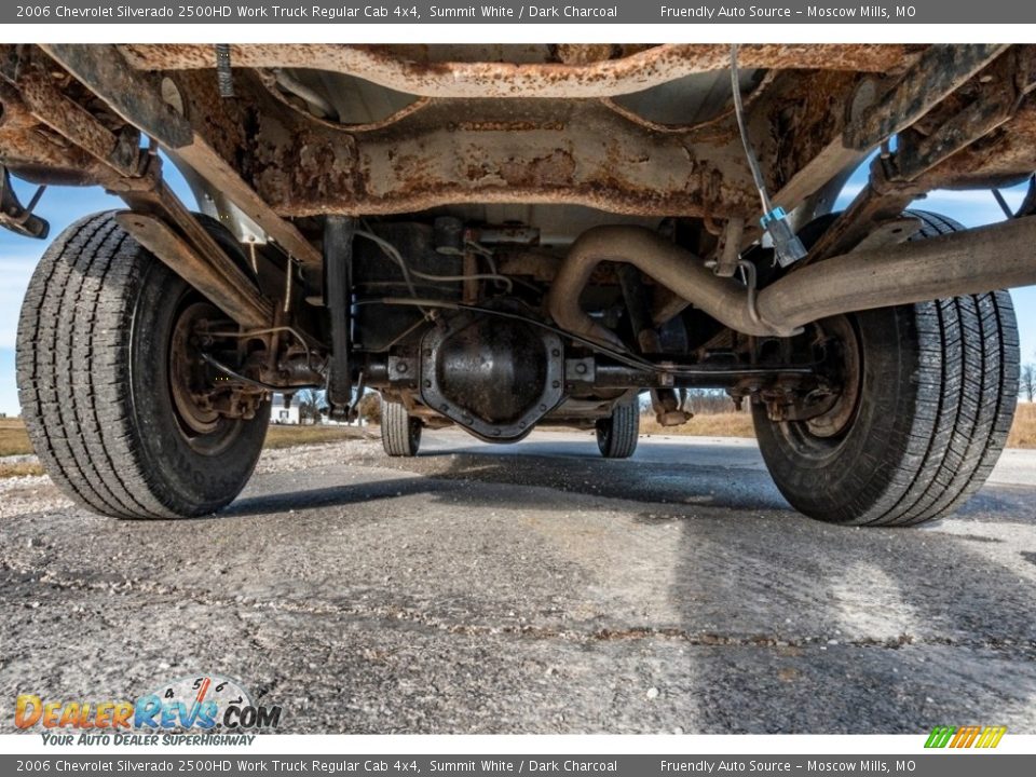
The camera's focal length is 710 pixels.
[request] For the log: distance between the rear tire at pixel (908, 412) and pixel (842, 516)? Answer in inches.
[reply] 12.0 inches.
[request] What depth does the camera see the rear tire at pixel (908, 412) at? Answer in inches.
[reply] 61.6 inches.
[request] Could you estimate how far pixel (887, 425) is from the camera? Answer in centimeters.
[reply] 159.7 centimeters.
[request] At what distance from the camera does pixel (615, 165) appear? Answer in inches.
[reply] 55.8 inches.
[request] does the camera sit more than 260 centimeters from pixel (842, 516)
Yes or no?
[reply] No.
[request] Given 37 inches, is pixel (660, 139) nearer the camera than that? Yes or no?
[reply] No.
